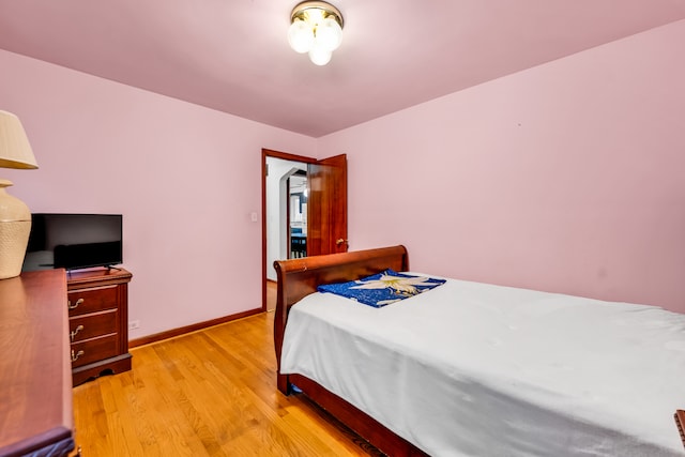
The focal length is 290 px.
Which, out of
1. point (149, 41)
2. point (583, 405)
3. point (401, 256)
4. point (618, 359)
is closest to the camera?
point (583, 405)

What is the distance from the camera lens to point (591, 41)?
80.7 inches

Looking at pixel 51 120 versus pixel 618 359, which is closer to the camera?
pixel 618 359

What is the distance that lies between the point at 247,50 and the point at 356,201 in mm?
2086

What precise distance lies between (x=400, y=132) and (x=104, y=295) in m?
3.10

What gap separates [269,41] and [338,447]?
2.49 m

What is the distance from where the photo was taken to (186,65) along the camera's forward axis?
2.30 metres

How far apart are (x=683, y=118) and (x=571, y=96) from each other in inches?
25.1

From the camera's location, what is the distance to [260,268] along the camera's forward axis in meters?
3.64

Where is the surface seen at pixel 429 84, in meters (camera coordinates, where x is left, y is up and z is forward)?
(-0.79, 1.31, 2.66)

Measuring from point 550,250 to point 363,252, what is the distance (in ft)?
4.93

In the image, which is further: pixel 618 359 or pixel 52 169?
pixel 52 169

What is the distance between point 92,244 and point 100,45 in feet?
4.76

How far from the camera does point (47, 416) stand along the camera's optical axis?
1.19 ft

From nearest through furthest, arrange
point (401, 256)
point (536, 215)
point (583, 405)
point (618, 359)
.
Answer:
point (583, 405) → point (618, 359) → point (536, 215) → point (401, 256)

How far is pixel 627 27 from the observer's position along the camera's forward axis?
1.91m

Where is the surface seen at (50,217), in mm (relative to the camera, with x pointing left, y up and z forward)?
(2110, 77, 2123)

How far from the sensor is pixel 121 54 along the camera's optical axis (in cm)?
214

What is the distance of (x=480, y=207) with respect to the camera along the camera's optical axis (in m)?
2.71

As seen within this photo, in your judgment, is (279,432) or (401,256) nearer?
(279,432)

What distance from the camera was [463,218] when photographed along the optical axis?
2812 mm

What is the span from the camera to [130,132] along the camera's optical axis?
265 centimetres

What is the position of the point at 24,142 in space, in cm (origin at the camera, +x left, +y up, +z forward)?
(130, 35, 119)
